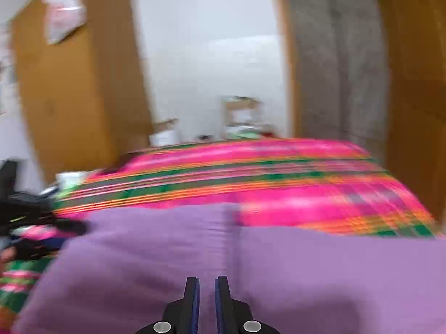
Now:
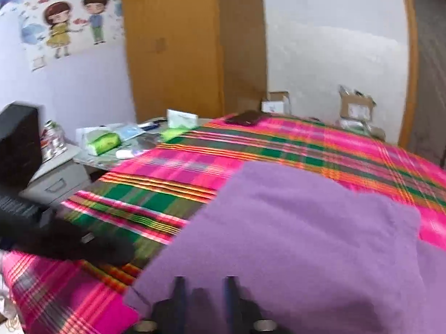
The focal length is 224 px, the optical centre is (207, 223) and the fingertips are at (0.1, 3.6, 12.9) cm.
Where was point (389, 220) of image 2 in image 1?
[194, 226]
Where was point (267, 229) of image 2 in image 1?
[90, 268]
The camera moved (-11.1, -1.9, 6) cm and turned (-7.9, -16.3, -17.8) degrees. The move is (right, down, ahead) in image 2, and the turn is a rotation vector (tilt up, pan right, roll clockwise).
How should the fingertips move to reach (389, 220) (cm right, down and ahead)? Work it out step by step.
Same point in image 1: (194, 226)
Lens distortion: too large to triangulate
Estimated depth ≈ 14.7 cm
Right of the camera ≈ 15.8 cm
Down from the camera ≈ -0.3 cm
Offset = (right, down, depth) − fingertips = (15.8, -0.3, 14.7) − (0.1, 3.6, 12.9) = (15.7, -3.9, 1.8) cm
Would the fingertips close on that exact spot? no
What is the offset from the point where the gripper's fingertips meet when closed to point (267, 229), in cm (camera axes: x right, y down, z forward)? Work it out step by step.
Same point in image 1: (90, 268)
Lens distortion: too large to triangulate
Estimated depth ≈ 17.3 cm
Right of the camera = (x − centre x) × depth ÷ focal length = (267 − 207) × 17.3 ÷ 224 = 4.6 cm
Down from the camera = (y − centre y) × depth ÷ focal length = (229 − 223) × 17.3 ÷ 224 = 0.5 cm
Offset = (right, down, depth) − fingertips = (4.6, 0.5, 17.3) − (0.1, 3.6, 12.9) = (4.5, -3.1, 4.4) cm
Would the fingertips close on that exact spot? no
